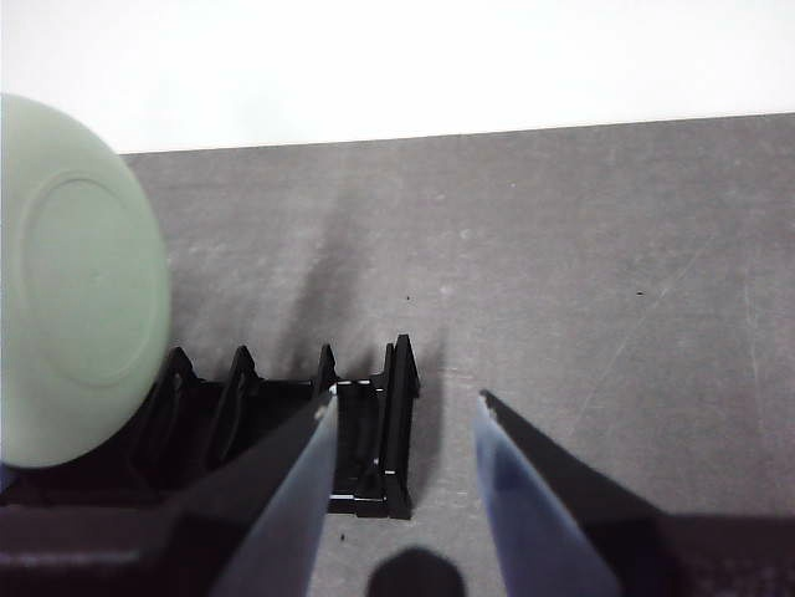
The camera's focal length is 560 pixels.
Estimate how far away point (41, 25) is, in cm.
69.3
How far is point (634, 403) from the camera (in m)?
0.465
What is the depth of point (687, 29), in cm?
63.6
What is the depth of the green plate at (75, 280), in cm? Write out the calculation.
Real span: about 19.3 cm
Edge pixels: (85, 126), (85, 453)
Apparent span = 453 - 126 = 327 px
Depth = focal length * real span / apparent span = 560 * 19.3 / 327 = 33.1 cm
